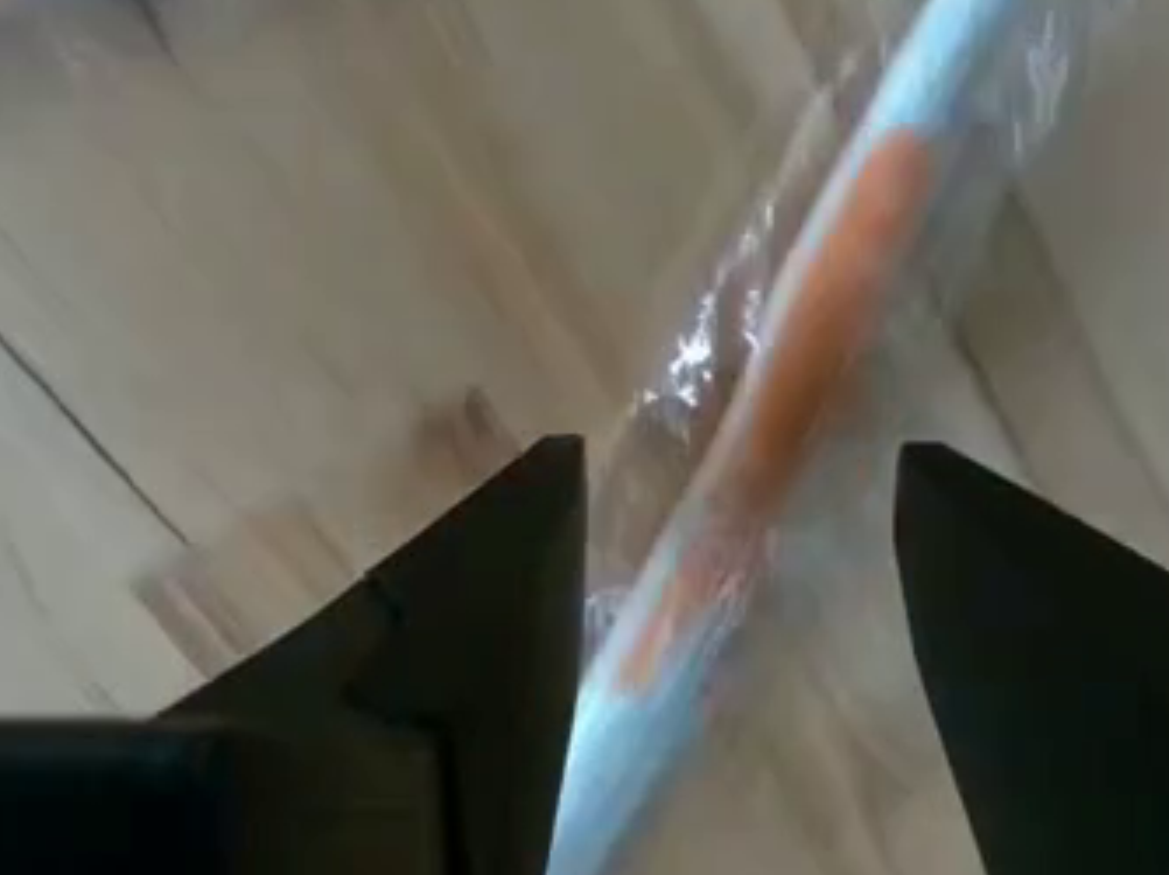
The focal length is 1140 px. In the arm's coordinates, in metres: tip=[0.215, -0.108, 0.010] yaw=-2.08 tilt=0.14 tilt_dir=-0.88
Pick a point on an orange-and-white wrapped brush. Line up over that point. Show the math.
Orange-and-white wrapped brush: at (810, 341)
Spot straight below the gripper: (731, 470)
Gap right in the picture ≈ 0.008 m
Gap up in the picture ≈ 0.015 m
Picture right, in the arm's axes = (cos(yaw), sin(yaw)) = (cos(-2.08), sin(-2.08)) = (-0.487, -0.873)
Picture up, in the arm's axes = (-sin(yaw), cos(yaw)) = (0.873, -0.487)
Move = gap right · picture right + gap up · picture up = 0.008 · (-0.487, -0.873) + 0.015 · (0.873, -0.487) = (0.009, -0.014) m
New position = tip + move = (0.215, -0.108) + (0.009, -0.014) = (0.224, -0.122) m
Distance to move = √(0.009² + (-0.014)²) = 0.017 m
Already lined up (within 0.02 m)? 0.017 < 0.02, so yes
